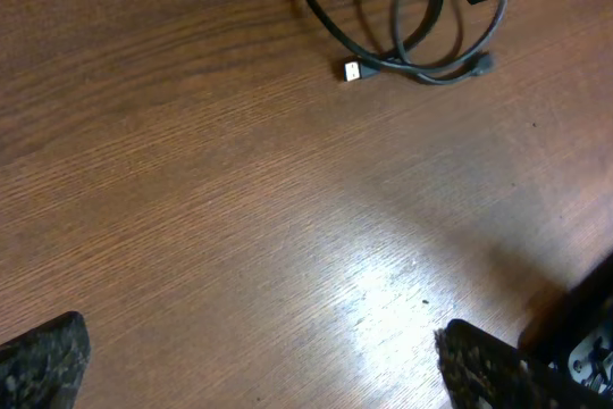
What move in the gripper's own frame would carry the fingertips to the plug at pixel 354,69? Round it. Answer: Right by 6 cm, then up by 4 cm, then forward by 21 cm
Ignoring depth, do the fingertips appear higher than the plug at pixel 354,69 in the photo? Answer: No
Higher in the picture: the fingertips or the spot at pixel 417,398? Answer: The fingertips
